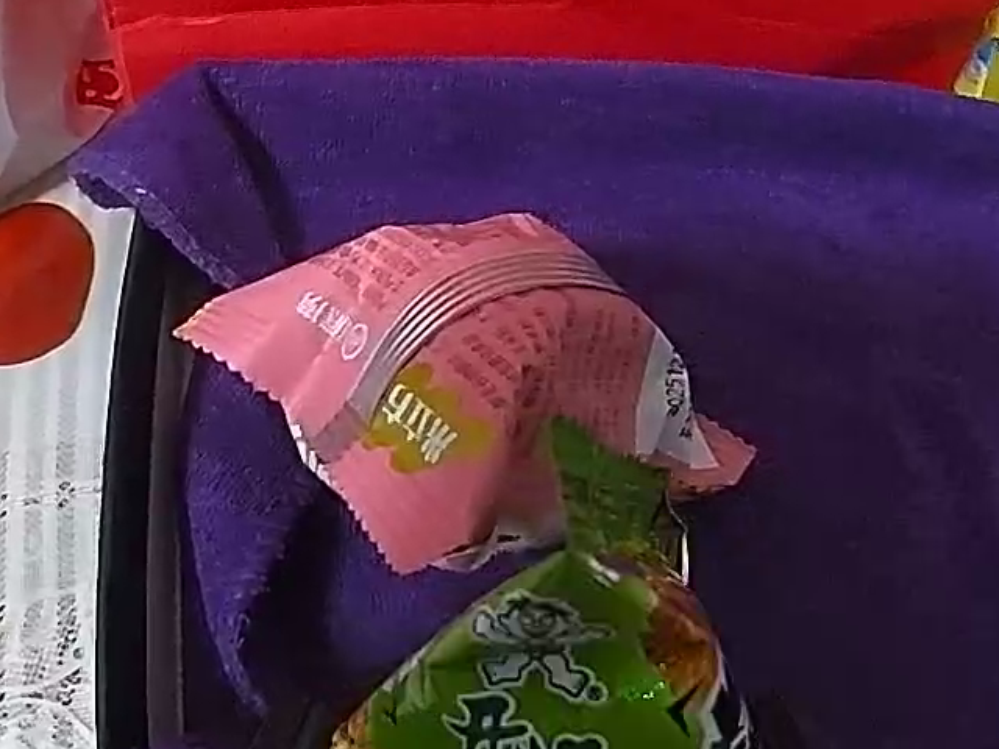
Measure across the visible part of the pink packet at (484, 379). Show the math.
Real size ≈ 5.7 cm
Edges: (345, 504), (603, 273)
Apparent size = √((603 − 345)² + (504 − 273)²) = 346 px
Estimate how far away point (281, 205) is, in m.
0.21
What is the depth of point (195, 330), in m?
0.15
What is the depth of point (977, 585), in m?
0.20
